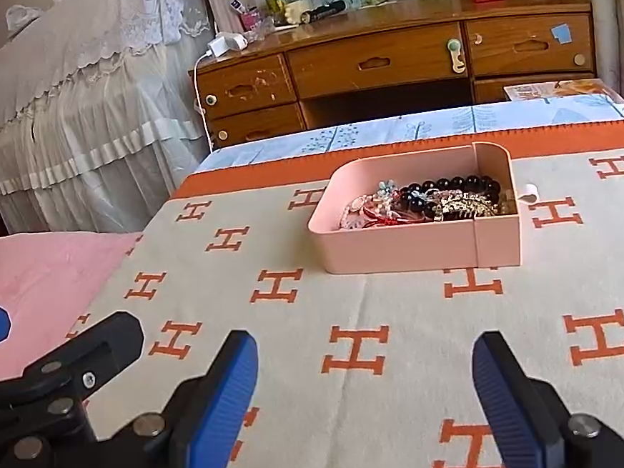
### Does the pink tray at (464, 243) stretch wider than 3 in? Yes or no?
yes

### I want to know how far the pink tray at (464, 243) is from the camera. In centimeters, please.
33.8 cm

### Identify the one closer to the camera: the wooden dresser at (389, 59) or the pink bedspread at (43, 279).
the pink bedspread

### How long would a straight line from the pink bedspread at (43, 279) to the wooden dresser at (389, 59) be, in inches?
40.4 in

